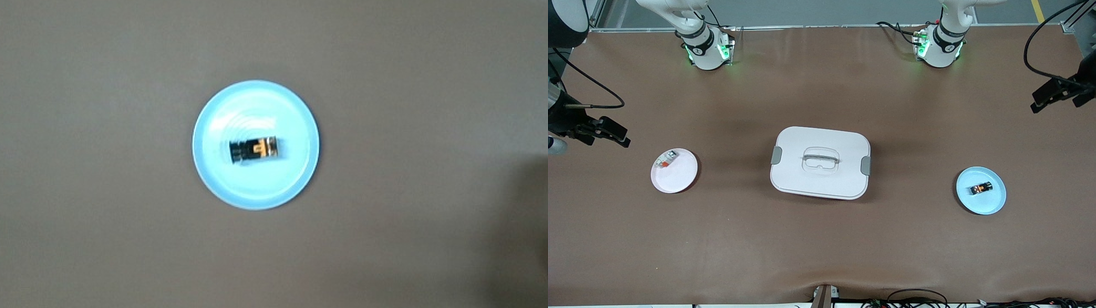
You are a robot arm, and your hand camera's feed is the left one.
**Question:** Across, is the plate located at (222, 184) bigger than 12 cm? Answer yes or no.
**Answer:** yes

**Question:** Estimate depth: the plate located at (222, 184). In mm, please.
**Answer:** ~642 mm

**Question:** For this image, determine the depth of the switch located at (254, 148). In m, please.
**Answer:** ~0.60 m

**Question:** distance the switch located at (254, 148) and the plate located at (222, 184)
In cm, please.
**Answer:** ~8 cm

